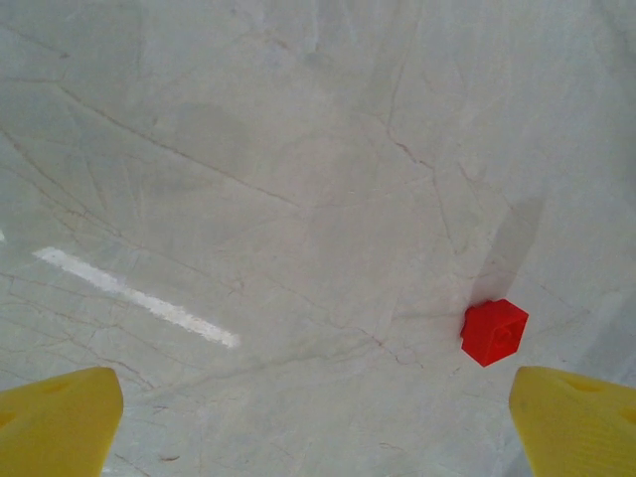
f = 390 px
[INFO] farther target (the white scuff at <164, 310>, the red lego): The red lego.
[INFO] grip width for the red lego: 0.04 meters.
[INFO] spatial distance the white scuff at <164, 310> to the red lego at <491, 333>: 0.19 meters.
